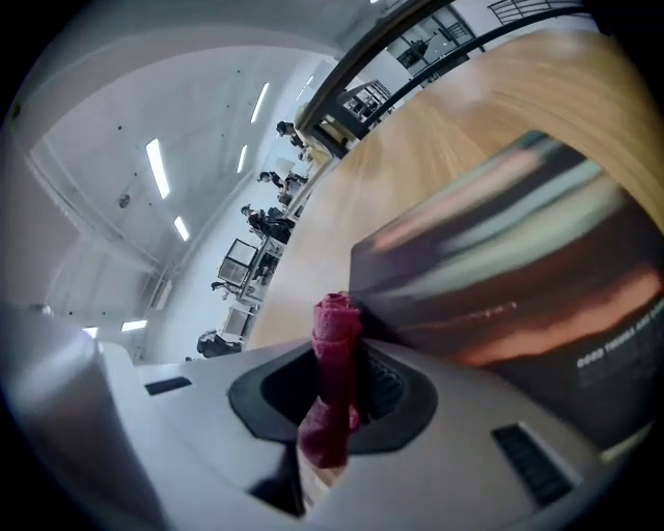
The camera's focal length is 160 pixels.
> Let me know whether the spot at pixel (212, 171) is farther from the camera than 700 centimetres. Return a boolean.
false
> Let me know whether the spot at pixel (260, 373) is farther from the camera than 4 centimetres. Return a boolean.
true
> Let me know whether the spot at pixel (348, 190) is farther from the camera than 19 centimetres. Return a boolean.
true
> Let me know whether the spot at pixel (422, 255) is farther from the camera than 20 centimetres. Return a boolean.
false
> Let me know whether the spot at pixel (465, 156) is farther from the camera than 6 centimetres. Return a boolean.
true
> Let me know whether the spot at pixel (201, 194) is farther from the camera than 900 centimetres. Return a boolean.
false
